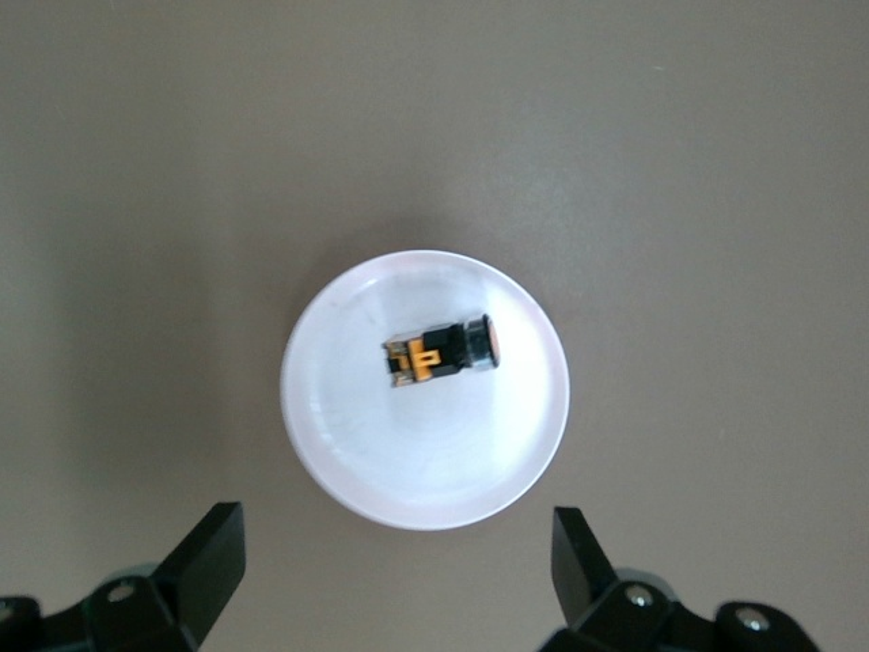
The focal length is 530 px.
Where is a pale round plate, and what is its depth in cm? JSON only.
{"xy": [436, 454], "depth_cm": 36.0}
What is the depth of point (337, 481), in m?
0.36
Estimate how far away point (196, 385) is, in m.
0.37
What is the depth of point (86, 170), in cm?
35.1
